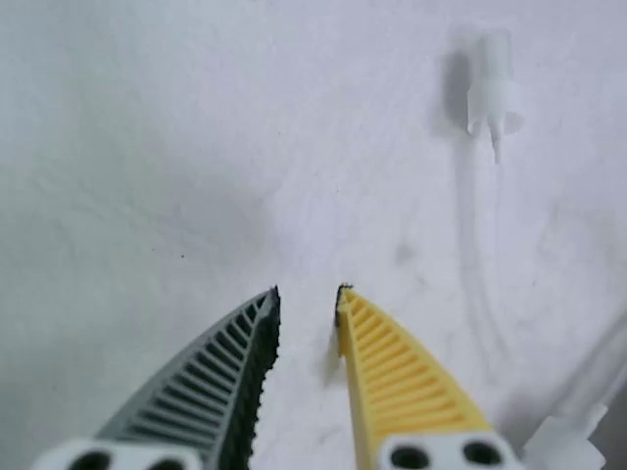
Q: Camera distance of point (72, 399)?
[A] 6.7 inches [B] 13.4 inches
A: [A] 6.7 inches
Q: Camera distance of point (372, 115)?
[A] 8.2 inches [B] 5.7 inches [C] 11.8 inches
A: [A] 8.2 inches
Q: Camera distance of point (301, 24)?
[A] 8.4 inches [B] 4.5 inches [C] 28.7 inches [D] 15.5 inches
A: [A] 8.4 inches
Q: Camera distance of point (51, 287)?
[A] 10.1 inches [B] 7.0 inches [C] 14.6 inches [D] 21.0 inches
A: [B] 7.0 inches
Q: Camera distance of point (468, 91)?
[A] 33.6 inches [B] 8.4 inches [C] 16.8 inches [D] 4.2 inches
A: [B] 8.4 inches
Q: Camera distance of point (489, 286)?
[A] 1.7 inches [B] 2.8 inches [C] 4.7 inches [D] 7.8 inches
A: [D] 7.8 inches
